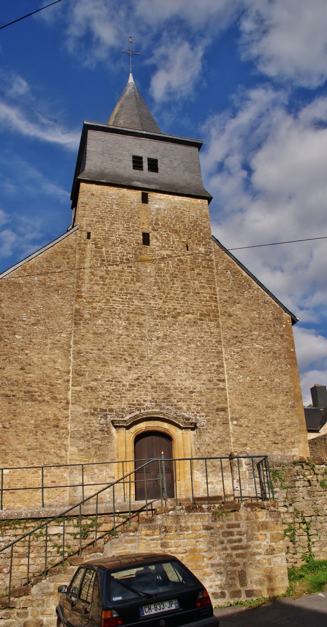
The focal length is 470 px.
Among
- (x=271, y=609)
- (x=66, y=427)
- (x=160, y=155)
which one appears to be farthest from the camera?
(x=160, y=155)

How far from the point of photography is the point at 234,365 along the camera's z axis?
13609mm

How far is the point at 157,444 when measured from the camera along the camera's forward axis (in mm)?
12445

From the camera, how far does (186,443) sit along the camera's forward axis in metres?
12.3

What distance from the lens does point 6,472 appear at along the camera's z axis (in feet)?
36.1

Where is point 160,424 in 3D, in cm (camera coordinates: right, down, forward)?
(-9, 294, 1246)

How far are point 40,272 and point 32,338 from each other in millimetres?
2005

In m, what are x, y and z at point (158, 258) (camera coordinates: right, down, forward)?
(-0.16, -1.71, 14.52)

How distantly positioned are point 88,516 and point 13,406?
412 cm

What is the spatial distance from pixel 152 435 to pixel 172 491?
4.92ft

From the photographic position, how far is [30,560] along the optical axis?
8289 mm

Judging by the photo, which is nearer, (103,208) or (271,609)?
(271,609)

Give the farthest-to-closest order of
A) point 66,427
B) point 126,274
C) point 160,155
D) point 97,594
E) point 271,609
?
point 160,155 > point 126,274 > point 66,427 > point 271,609 > point 97,594

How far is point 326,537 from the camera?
9258mm

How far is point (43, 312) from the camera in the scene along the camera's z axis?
42.2 feet

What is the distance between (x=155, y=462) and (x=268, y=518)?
4.98 m

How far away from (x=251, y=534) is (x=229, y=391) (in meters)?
5.96

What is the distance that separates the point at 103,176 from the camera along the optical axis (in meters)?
15.4

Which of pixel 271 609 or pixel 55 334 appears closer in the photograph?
pixel 271 609

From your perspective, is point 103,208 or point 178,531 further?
point 103,208

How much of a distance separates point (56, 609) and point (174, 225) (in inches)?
449

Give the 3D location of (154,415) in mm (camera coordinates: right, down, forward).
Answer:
(-243, 2699, 12391)

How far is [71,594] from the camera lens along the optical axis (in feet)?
18.8
